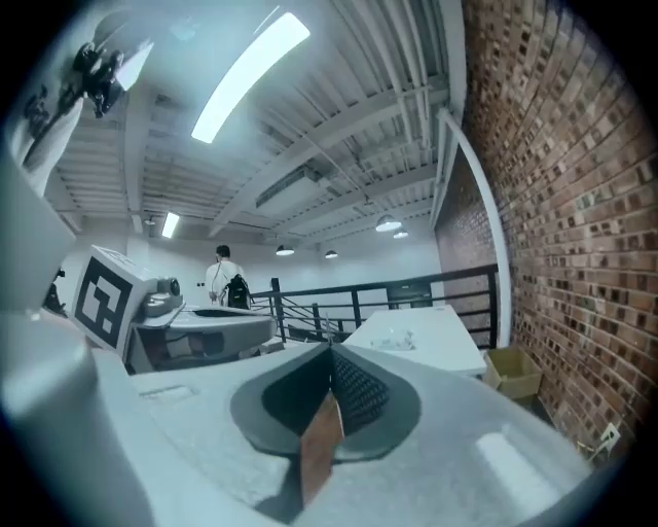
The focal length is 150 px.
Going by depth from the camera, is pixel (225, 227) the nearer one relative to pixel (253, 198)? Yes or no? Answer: No
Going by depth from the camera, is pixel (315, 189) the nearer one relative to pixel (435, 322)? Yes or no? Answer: No
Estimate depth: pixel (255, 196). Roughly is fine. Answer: 2.5 m from the camera.
